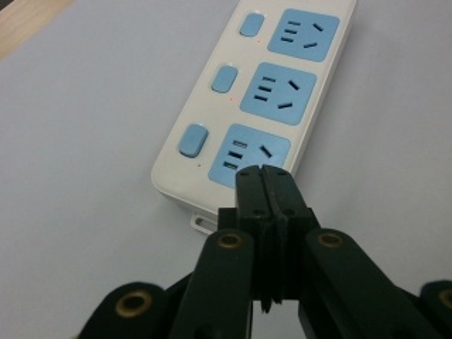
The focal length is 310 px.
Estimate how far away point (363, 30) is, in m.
0.212
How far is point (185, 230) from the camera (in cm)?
18.2
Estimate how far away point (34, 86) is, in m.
0.246
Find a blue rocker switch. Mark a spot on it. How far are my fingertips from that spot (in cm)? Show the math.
Where the fingertips would meet: at (262, 190), depth ~ 11.4 cm
Blue rocker switch: at (192, 139), depth ~ 16.6 cm
Ahead = object depth - fingertip depth = 16.6 - 11.4 = 5.2 cm
Right of the fingertips ~ -3.3 cm
Down from the fingertips ~ -2.4 cm
Straight-line distance = sqrt(ahead**2 + right**2 + down**2) = sqrt(5.2**2 + (-3.3)**2 + (-2.4)**2) = 6.6 cm
